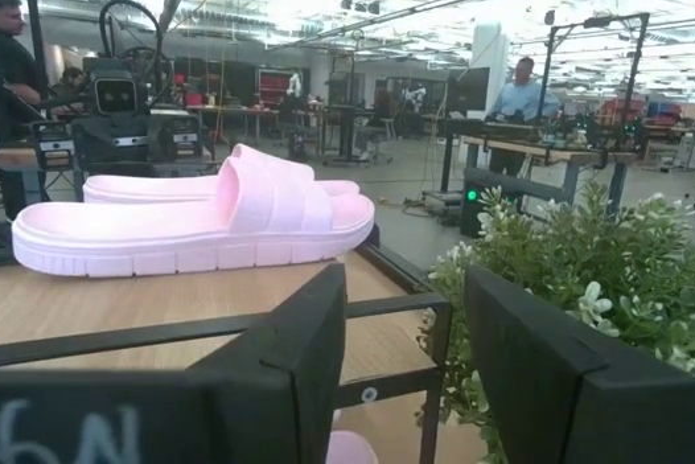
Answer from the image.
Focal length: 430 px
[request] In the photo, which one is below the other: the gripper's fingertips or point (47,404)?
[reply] Point (47,404)
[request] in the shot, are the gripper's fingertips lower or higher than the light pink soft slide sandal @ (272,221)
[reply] Lower
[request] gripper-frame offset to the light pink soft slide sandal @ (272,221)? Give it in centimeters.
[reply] Left 7.3cm / down 4.6cm / forward 18.5cm
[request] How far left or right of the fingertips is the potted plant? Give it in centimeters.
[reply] Right 12.0cm
